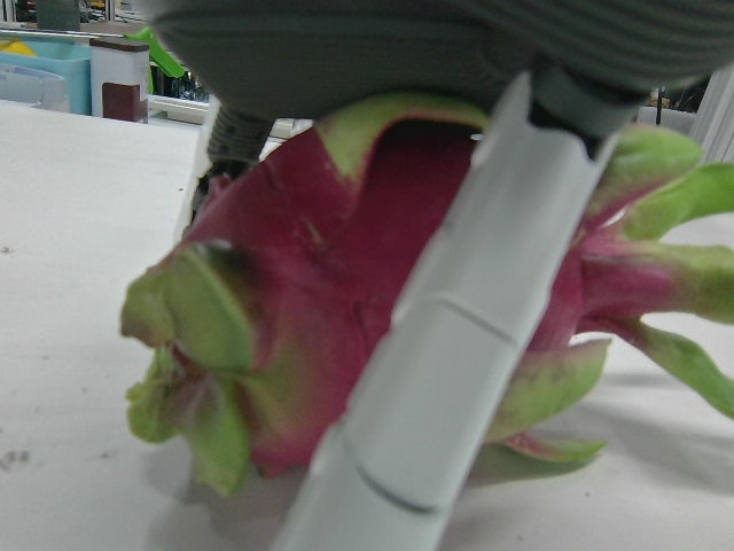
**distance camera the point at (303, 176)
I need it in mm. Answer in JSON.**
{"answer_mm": 99}

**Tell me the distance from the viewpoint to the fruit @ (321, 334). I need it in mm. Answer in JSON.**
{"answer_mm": 103}

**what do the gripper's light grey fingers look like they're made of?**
they look like they're made of smooth, light grey plastic.

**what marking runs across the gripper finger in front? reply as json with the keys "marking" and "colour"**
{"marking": "thin seam lines between segments", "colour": "dark grey"}

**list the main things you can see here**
there's a pink and green dragon fruit on a white surface, a grey and white gripper around it, and a light blue bin and a white and brown box-like object in the background.

